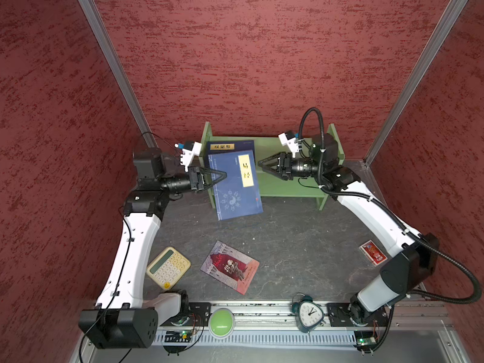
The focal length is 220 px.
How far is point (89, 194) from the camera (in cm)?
74.3
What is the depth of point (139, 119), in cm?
103.8
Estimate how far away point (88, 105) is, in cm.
73.9
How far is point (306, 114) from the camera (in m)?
0.617
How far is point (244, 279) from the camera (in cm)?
82.4
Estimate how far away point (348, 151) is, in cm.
122.9
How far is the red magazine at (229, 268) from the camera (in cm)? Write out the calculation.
Edge pixels: (206, 256), (252, 279)
Physical size: about 20.2 cm
Size in pixels = sqrt((252 - 206)^2 + (279 - 256)^2) = 51 px
Depth = focal length * physical size / size in pixels = 220 * 20.2 / 51 = 87.1 cm
